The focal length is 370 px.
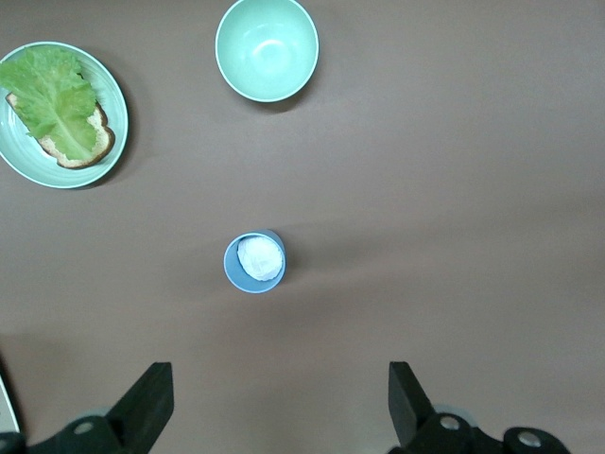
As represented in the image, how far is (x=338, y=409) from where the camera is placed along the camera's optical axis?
2.008ft

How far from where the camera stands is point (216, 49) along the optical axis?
1.555 ft

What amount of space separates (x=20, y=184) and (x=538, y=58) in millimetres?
782

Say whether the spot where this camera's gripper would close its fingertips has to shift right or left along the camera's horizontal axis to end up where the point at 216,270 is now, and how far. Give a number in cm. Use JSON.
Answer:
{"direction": "left", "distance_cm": 12.8}

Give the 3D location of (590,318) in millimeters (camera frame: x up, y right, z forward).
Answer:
(-140, 459, 585)

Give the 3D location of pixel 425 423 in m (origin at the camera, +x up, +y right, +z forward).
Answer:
(-0.056, 0.035, 0.107)

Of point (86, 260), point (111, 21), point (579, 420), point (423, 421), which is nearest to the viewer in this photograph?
point (423, 421)

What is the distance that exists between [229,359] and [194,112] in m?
0.390

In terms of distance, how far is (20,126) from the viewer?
525mm

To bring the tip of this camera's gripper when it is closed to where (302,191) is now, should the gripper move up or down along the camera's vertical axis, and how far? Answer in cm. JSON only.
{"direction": "up", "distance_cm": 12.1}

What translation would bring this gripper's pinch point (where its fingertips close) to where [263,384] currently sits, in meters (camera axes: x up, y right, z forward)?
(-0.191, -0.059, 0.440)

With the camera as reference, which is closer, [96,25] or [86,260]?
[96,25]

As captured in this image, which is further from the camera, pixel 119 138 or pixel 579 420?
pixel 579 420

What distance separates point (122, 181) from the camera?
0.546 m

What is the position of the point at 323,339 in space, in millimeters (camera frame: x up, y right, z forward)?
(-174, 29, 590)

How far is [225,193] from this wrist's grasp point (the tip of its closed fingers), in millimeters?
418

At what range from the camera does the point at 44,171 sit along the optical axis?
0.533 m

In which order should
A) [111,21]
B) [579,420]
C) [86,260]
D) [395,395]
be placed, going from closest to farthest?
[395,395] → [111,21] → [86,260] → [579,420]

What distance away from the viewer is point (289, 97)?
0.526 metres

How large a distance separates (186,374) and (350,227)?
0.360 m

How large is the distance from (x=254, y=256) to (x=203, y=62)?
0.935ft

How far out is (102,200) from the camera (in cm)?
55.1

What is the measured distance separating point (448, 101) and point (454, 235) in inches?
7.82

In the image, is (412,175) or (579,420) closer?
(412,175)

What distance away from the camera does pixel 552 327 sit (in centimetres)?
58.8

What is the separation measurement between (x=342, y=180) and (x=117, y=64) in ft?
1.189

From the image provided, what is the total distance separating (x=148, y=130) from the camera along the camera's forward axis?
53.4cm
